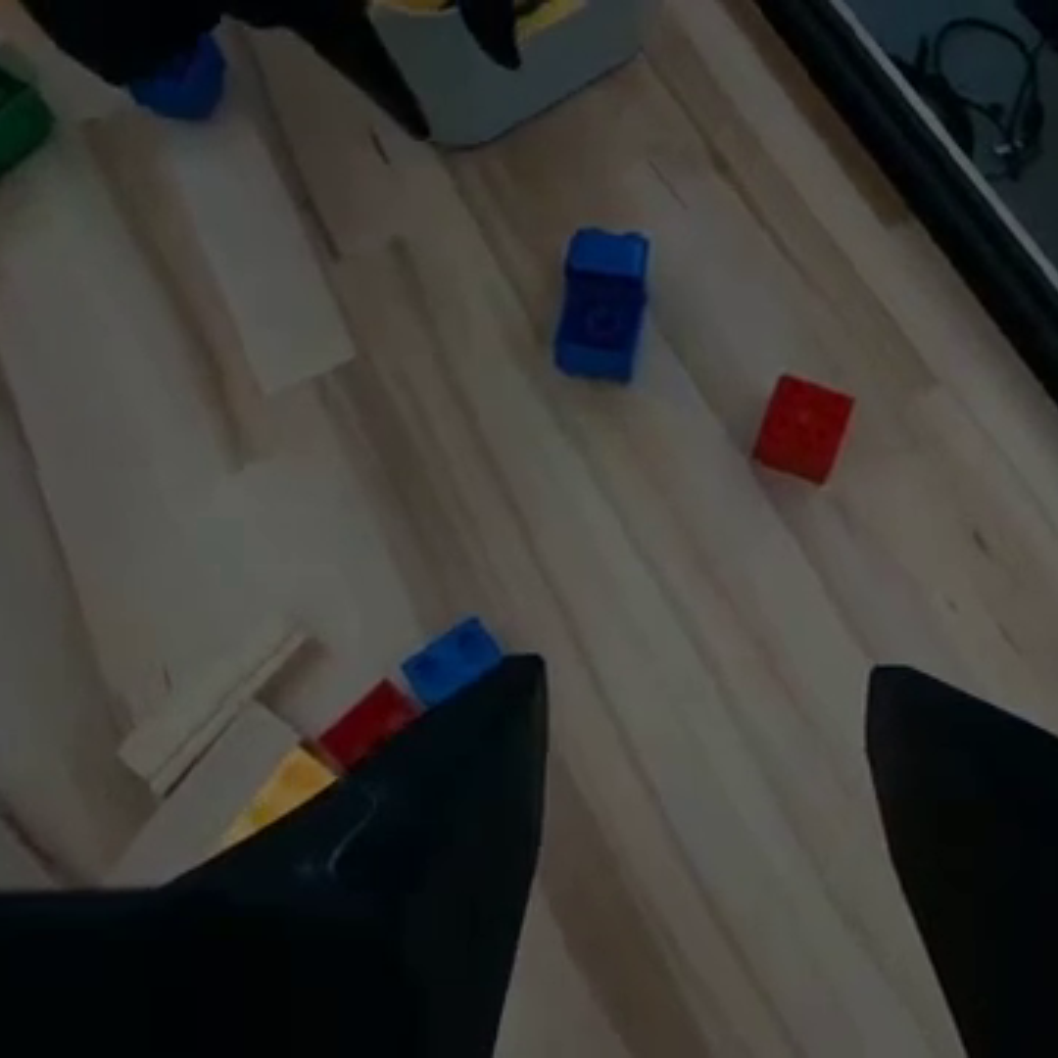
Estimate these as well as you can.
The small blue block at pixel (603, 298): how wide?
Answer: Maybe 1.3 in.
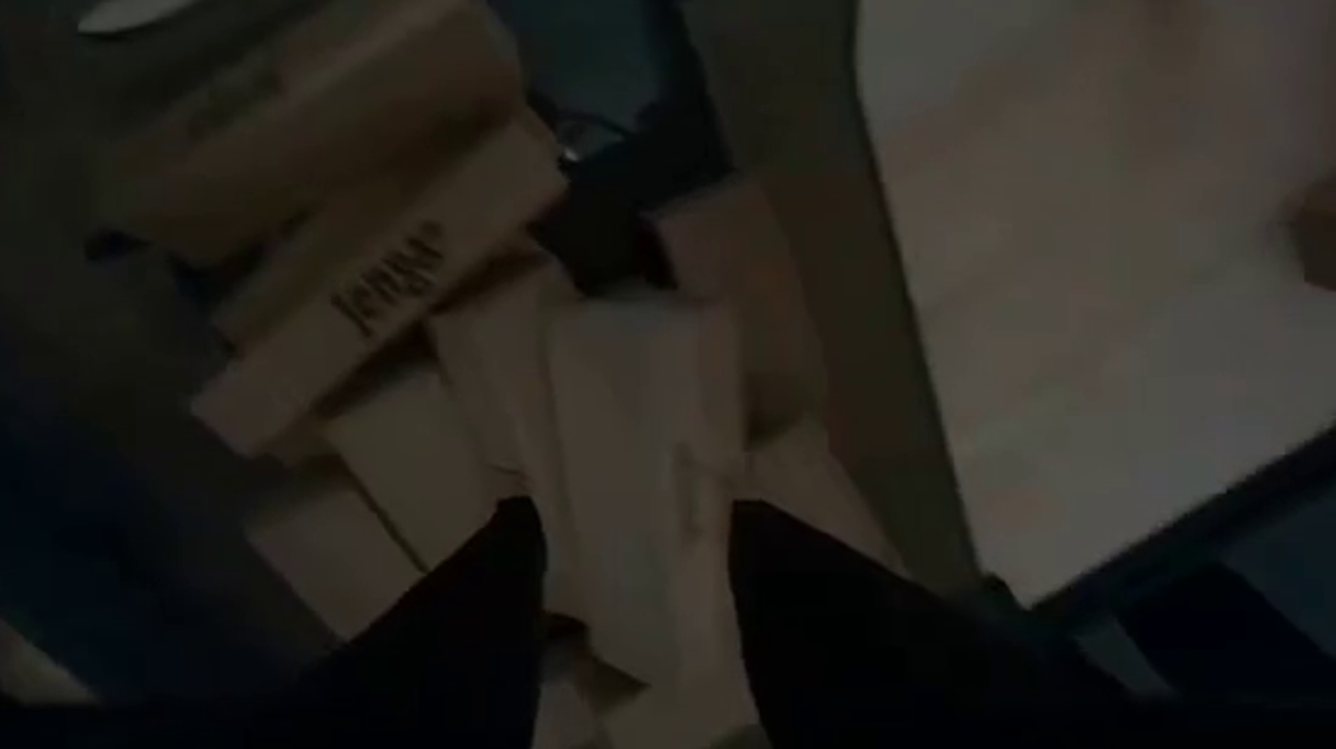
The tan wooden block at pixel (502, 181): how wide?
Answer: Maybe 0.6 in.
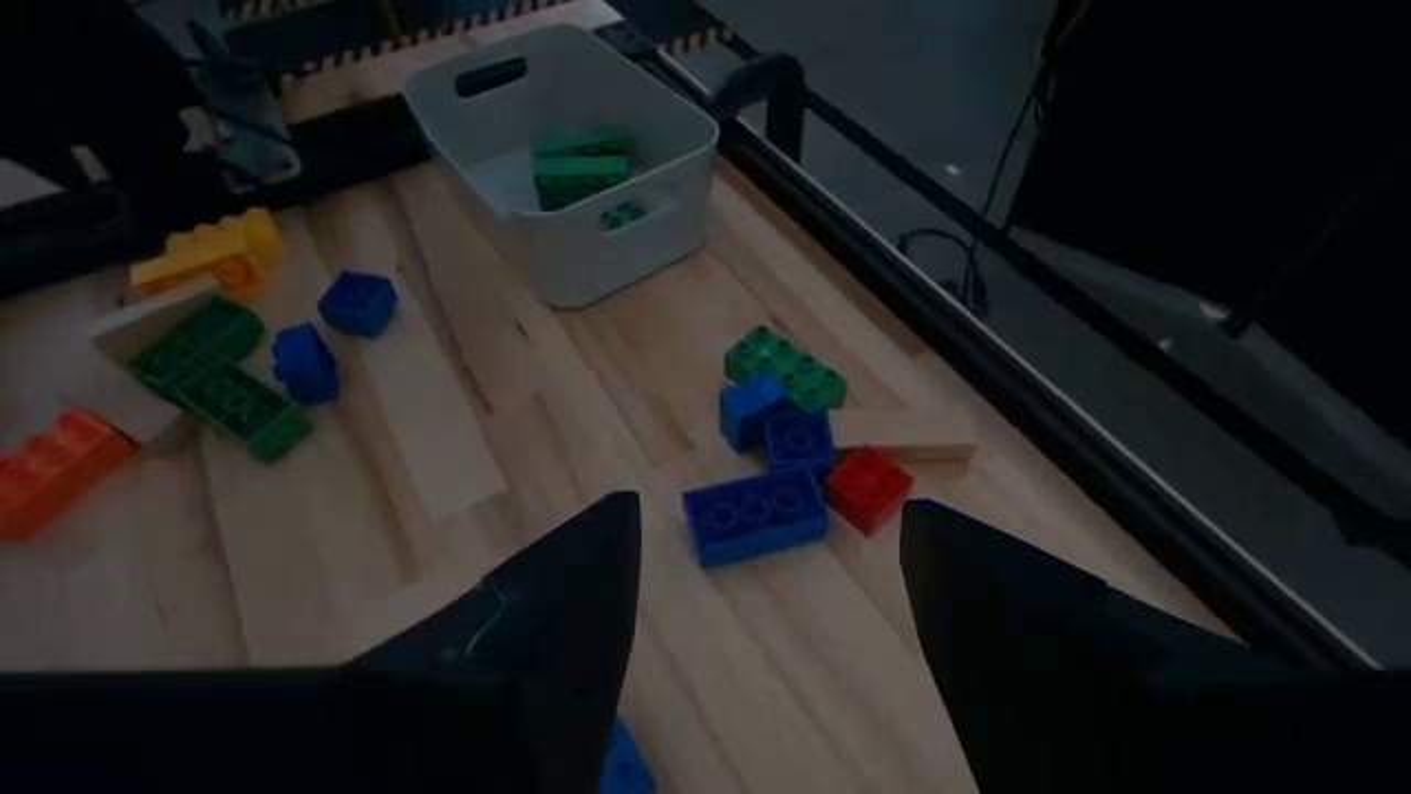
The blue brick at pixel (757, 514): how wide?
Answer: Maybe 1.4 in.
